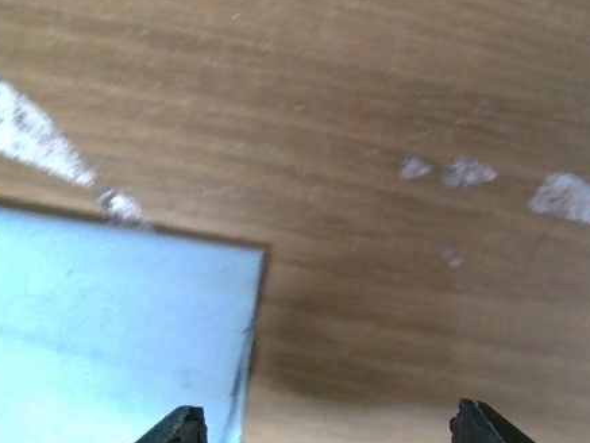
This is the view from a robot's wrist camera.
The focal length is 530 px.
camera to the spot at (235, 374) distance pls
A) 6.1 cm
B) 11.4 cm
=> B
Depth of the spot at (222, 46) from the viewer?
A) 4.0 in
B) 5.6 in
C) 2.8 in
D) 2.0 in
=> A
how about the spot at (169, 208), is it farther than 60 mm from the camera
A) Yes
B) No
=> A
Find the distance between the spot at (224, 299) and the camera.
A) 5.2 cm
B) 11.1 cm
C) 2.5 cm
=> B
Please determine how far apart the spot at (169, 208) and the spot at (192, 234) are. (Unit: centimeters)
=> 0.7 cm
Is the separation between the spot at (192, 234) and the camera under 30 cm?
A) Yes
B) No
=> A
